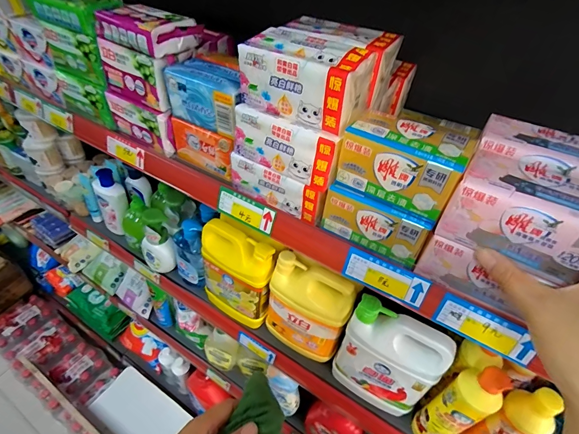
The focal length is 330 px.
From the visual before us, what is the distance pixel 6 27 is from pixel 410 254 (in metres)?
0.691

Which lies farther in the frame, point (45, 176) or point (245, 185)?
point (45, 176)

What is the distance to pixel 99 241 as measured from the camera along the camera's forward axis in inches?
32.15

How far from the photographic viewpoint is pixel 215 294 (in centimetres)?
65.6

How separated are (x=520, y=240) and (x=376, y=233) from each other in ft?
0.393

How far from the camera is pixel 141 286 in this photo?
3.372 feet

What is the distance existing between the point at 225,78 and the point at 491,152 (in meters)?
0.285

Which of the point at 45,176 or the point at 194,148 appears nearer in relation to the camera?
the point at 194,148

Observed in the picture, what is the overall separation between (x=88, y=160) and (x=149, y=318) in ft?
1.713

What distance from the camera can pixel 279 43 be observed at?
1.058 ft

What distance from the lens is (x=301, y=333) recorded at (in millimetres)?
585

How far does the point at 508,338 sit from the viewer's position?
1.072 feet

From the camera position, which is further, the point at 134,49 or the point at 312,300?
the point at 312,300

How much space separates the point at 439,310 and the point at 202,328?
2.453 feet

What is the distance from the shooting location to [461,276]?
0.326m

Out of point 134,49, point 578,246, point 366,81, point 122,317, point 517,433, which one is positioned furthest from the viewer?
point 122,317

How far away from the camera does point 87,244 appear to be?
1.145 meters

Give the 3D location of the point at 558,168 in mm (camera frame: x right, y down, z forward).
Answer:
(230, -42, 298)

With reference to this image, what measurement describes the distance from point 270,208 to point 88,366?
1208 millimetres

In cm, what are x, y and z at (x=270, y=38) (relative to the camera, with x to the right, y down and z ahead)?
(-2.0, -17.8, 32.9)

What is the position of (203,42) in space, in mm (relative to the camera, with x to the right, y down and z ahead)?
(-115, -234, 437)

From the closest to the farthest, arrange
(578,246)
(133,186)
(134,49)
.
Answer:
1. (578,246)
2. (134,49)
3. (133,186)

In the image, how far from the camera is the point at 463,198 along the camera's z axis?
0.926 ft
